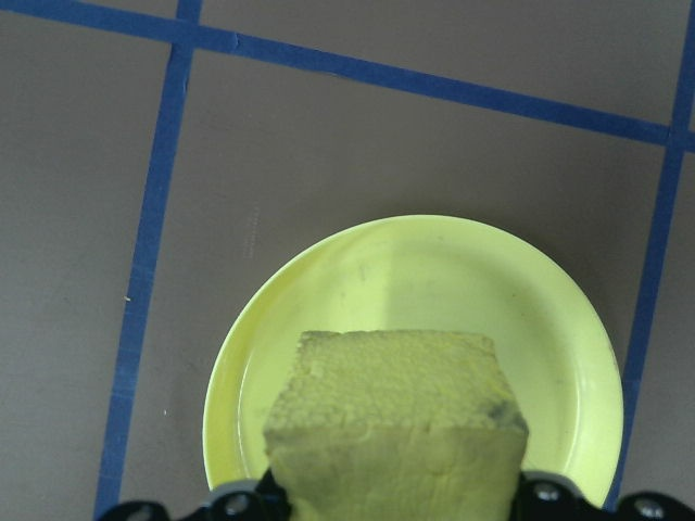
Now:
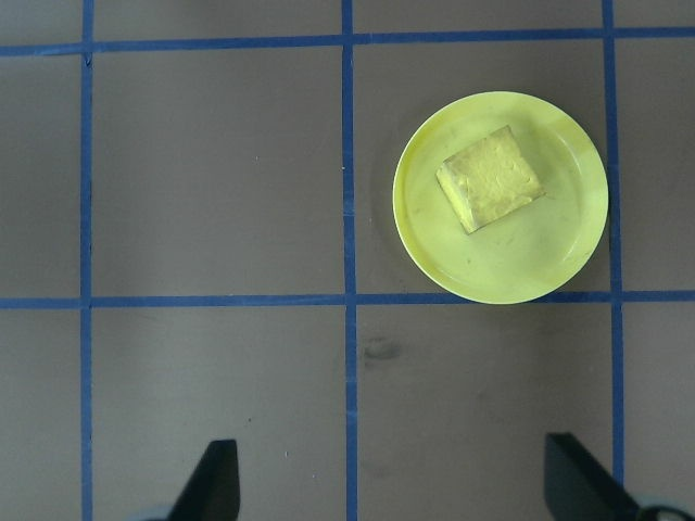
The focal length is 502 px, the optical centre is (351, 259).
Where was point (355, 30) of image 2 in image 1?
[205, 21]
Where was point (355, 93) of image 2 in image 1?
[180, 151]
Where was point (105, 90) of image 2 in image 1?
out of view
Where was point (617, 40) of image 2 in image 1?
[685, 155]
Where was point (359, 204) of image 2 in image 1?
[150, 377]
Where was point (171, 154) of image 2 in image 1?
out of view
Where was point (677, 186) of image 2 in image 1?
out of view
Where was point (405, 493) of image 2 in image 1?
out of view
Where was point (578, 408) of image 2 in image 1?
out of view
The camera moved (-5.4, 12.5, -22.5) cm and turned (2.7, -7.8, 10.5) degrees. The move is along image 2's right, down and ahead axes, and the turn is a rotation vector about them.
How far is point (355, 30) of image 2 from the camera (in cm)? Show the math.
In image 1: (205, 21)
Lens distortion: small
With the camera's turn undone = (205, 21) rotated by (-2.7, 7.8, -10.5) degrees = (242, 79)
Parallax in x = 242 - 355 = -113 px
Pixels from centre = 242 - 351 = -109 px
Depth = (focal length × move right - pixels from centre × move ahead) / parallax = (502 × (-5.4) - (-109) × (-22.5)) / (-113) = (-2710.8 - 2452.5) / (-113) = -5163.3 / (-113) = 45.7 cm
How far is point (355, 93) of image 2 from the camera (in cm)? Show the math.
In image 1: (180, 151)
Lens distortion: small
With the camera's turn undone = (180, 151) rotated by (-2.7, 7.8, -10.5) degrees = (240, 204)
Parallax in x = 240 - 355 = -115 px
Pixels from centre = 240 - 351 = -111 px
Depth = (focal length × move right - pixels from centre × move ahead) / parallax = (502 × (-5.4) - (-111) × (-22.5)) / (-115) = (-2710.8 - 2497.5) / (-115) = -5208.3 / (-115) = 45.3 cm
